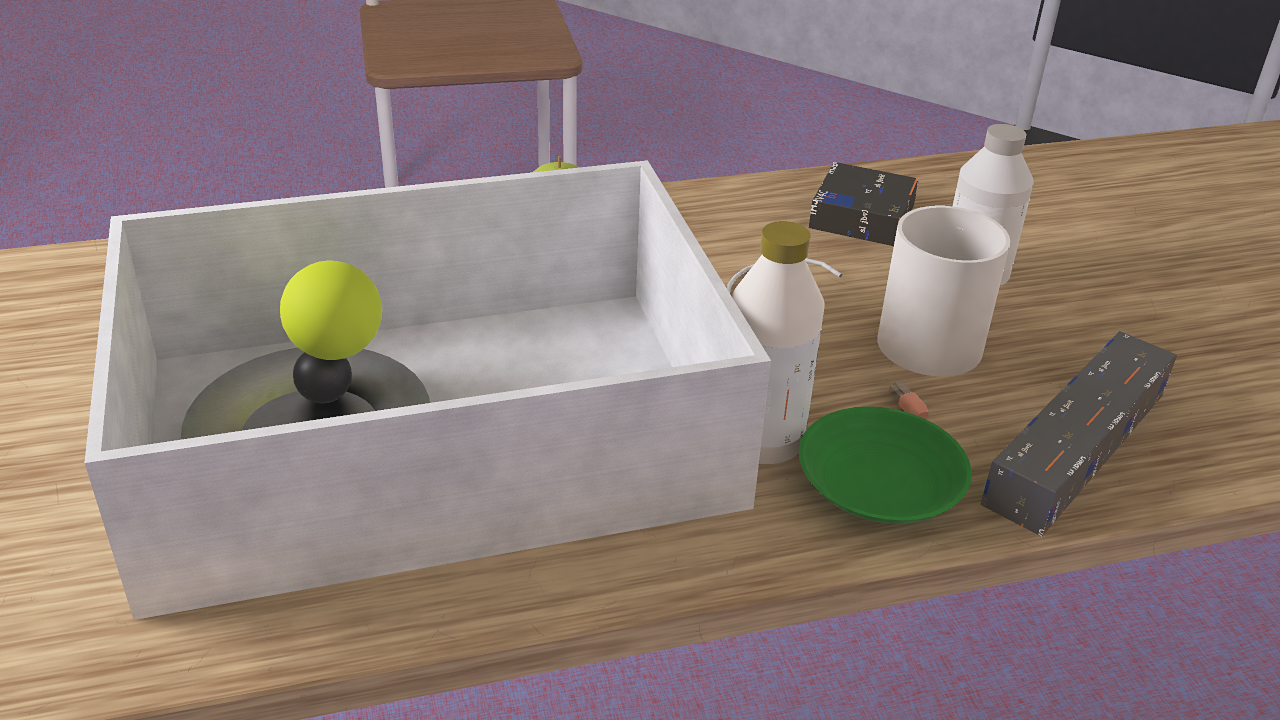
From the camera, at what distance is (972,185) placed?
979 mm

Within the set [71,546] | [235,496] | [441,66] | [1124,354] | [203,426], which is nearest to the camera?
[235,496]

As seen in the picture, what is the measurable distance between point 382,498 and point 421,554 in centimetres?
5.3

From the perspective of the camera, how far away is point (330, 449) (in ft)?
2.219

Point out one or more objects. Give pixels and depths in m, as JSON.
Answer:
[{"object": "mug", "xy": [941, 291], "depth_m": 0.879}, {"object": "bowl", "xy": [884, 464], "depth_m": 0.834}]

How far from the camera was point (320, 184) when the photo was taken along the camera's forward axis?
3013 mm

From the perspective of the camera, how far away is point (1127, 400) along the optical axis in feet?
2.761

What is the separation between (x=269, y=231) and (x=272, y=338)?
0.092m

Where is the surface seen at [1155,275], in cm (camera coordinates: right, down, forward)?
(43.9, -7.2, 104.8)

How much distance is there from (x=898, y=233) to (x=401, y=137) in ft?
8.271

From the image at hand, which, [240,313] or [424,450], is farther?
[240,313]

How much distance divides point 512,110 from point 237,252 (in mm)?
2585

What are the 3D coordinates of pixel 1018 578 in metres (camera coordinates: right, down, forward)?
(0.244, 0.141, 0.792)

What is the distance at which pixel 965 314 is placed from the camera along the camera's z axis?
89.0 centimetres

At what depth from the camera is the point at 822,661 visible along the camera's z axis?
73.79 inches

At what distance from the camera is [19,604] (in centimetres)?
71.5

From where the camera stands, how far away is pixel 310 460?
2.221 feet

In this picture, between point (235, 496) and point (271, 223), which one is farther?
point (271, 223)
